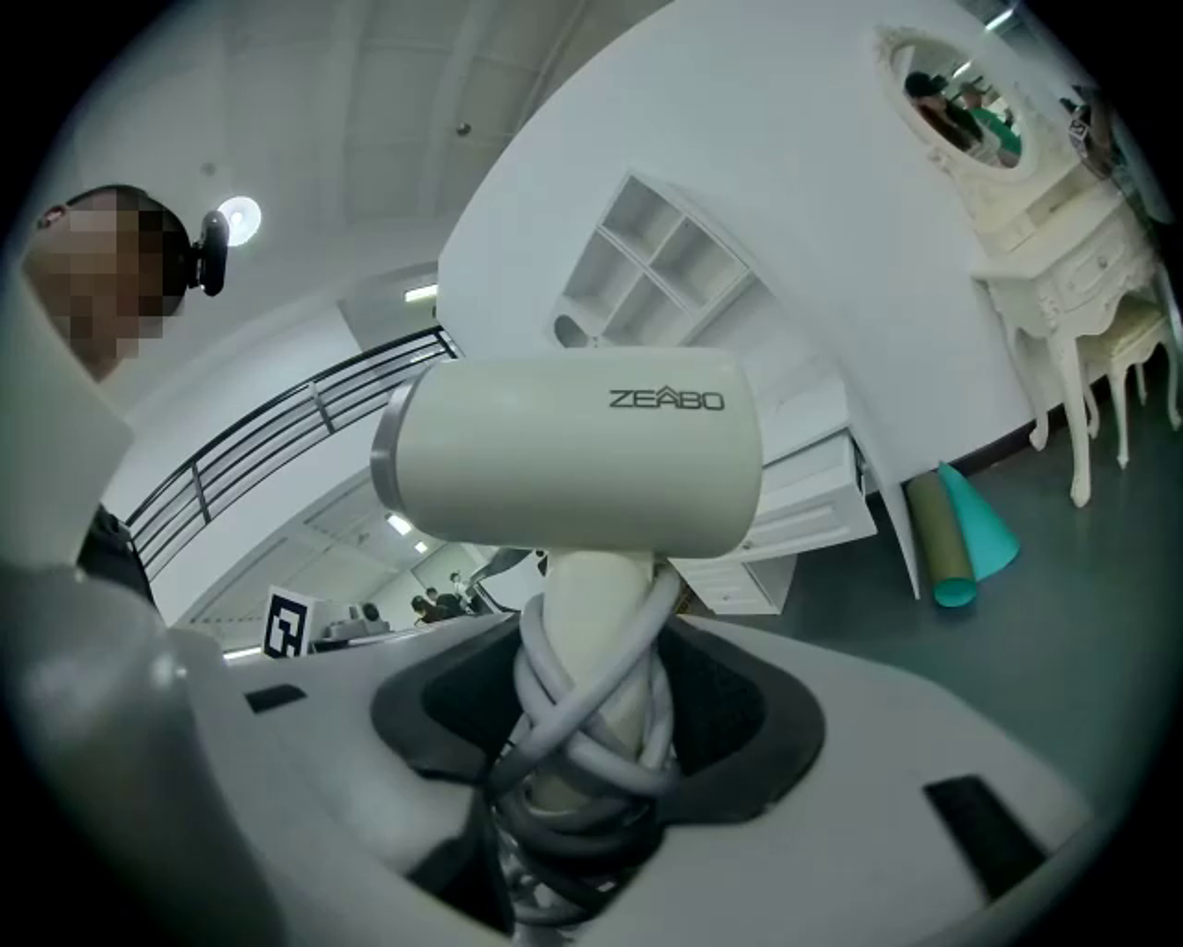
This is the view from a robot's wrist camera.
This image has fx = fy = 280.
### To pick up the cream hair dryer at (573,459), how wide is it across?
about 6.9 cm

